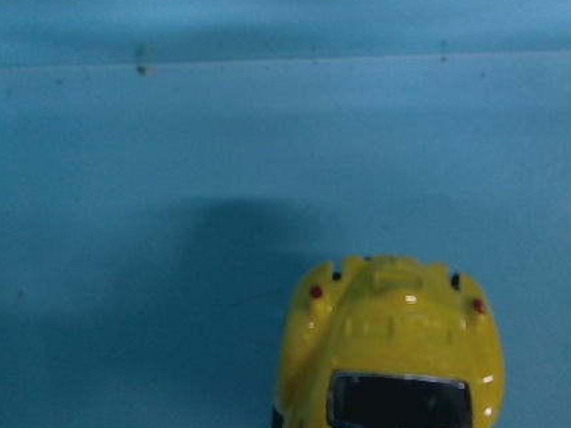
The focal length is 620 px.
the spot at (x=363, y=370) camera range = 11.5 cm
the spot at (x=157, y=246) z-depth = 18.5 cm
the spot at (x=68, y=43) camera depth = 16.2 cm
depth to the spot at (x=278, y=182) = 18.0 cm
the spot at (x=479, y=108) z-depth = 17.3 cm
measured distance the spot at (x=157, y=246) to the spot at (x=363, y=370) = 9.0 cm
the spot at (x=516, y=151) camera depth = 17.4 cm
